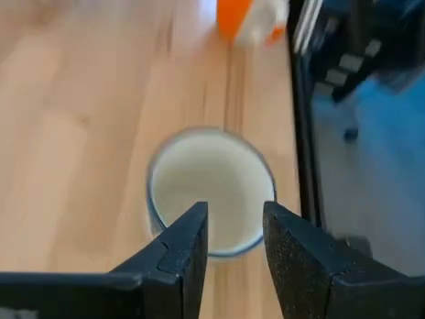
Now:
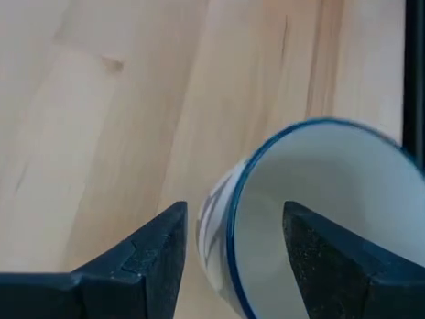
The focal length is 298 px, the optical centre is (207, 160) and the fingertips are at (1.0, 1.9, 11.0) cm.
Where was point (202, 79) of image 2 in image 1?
[147, 124]
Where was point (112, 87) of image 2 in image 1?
[84, 136]
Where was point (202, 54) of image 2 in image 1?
[146, 108]
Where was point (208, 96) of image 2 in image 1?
[151, 136]
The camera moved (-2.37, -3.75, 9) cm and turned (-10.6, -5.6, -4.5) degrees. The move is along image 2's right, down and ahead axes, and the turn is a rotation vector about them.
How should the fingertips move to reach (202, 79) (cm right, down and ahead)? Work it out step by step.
Match in image 1: (147, 124)
Lens distortion: small
With the camera's turn undone = (147, 124) rotated by (10.6, 5.6, 4.5) degrees = (180, 63)
Parallax in x = 180 - 202 = -22 px
Pixels from centre = 180 - 207 = -27 px
Depth = (focal length × move right - pixels from centre × move ahead) / parallax = (298 × (-2.37) - (-27) × 9) / (-22) = (-706.26 - (-243)) / (-22) = -463.26 / (-22) = 21.1 cm
Right of the camera = (x - centre x) × depth / focal length = (202 - 207) × 21.1 / 298 = -0.4 cm
Down from the camera = (y - centre y) × depth / focal length = (79 - 160) × 21.1 / 298 = -5.7 cm
From the fingertips = (right, down, depth) - fingertips = (-0.4, -5.7, 21.1) - (1.0, 1.9, 11.0) = (-1.4, -7.6, 10.1) cm
Between the fingers? no
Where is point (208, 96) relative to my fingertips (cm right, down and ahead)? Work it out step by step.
Match in image 1: (151, 136)
Lens distortion: small
With the camera's turn undone = (151, 136) rotated by (10.6, 5.6, 4.5) degrees = (184, 76)
Parallax in x = 184 - 208 = -24 px
Pixels from centre = 184 - 207 = -23 px
Depth = (focal length × move right - pixels from centre × move ahead) / parallax = (298 × (-2.37) - (-23) × 9) / (-24) = (-706.26 - (-207)) / (-24) = -499.26 / (-24) = 20.8 cm
Right of the camera = (x - centre x) × depth / focal length = (208 - 207) × 20.8 / 298 = 0.1 cm
Down from the camera = (y - centre y) × depth / focal length = (96 - 160) × 20.8 / 298 = -4.5 cm
From the fingertips = (right, down, depth) - fingertips = (0.1, -4.5, 20.8) - (1.0, 1.9, 11.0) = (-0.9, -6.4, 9.8) cm
Between the fingers? no
